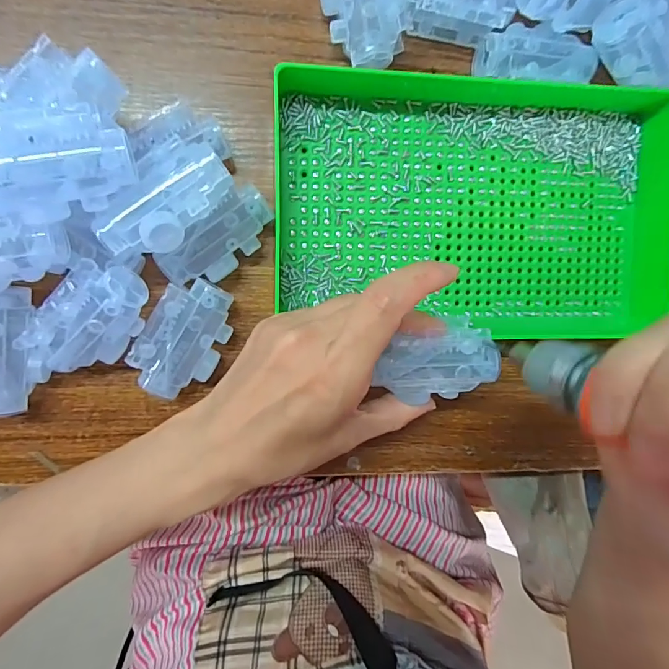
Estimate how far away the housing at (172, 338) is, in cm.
24.9
